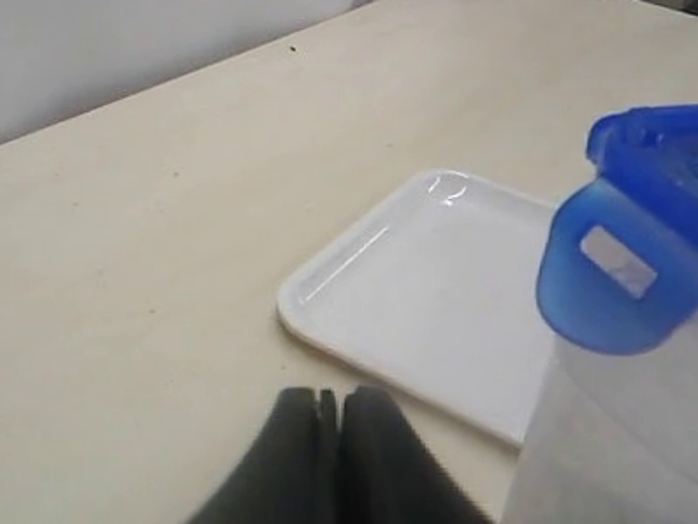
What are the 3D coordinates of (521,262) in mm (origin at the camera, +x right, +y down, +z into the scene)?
(92, 0, 463)

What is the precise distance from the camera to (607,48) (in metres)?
0.797

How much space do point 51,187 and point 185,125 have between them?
0.367 feet

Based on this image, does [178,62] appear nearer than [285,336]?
No

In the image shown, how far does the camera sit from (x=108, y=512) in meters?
0.294

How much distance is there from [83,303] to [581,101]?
1.448ft

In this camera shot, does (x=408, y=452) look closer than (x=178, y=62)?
Yes

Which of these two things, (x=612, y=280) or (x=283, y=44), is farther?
(x=283, y=44)

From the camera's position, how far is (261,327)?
389mm

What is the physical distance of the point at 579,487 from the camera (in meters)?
0.191

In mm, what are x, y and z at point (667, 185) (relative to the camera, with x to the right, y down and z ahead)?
(58, -14, 160)

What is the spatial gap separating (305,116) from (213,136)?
7.3 cm

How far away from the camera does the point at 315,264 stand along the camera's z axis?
42.4 cm

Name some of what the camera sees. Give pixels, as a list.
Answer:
- clear container (667, 477)

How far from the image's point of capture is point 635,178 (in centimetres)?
16.3

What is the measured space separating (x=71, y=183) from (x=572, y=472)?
0.358 metres

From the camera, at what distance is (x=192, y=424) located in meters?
0.334

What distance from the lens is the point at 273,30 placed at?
2.373 ft
